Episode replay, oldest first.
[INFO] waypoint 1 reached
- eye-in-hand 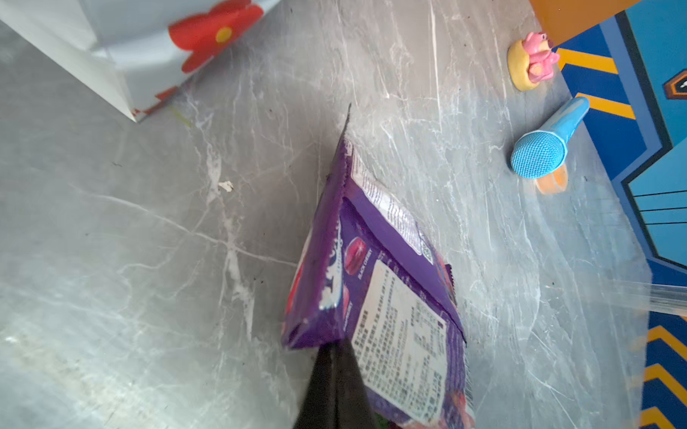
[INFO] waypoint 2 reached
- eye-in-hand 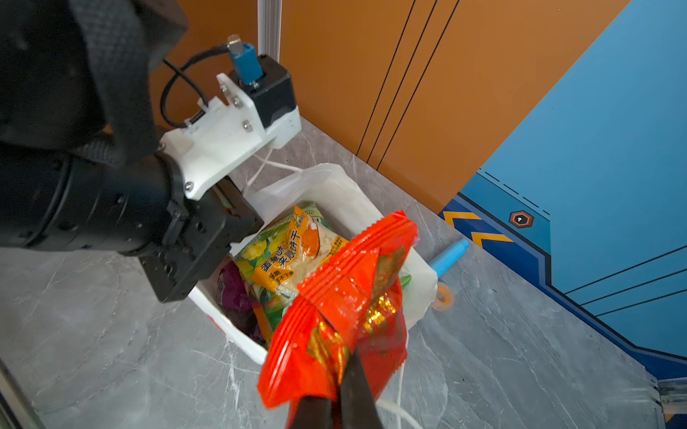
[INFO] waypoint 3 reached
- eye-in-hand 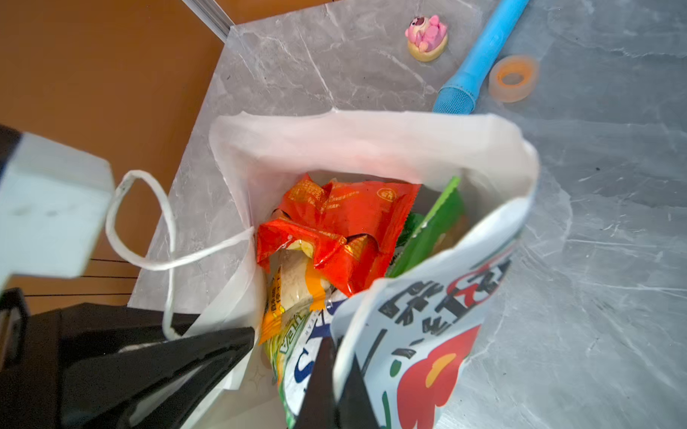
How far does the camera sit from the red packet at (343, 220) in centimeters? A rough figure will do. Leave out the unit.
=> 14
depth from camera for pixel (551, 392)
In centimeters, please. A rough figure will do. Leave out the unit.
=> 26
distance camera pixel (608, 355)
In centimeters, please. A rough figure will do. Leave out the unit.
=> 25
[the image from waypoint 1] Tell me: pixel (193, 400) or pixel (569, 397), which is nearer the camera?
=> pixel (193, 400)
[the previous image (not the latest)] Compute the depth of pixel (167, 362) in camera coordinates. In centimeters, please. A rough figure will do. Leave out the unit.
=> 37
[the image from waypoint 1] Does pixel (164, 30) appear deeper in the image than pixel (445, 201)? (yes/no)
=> no
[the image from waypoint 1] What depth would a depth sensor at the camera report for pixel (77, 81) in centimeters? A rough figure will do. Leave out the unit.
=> 12
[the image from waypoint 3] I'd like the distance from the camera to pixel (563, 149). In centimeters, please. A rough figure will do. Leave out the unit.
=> 29
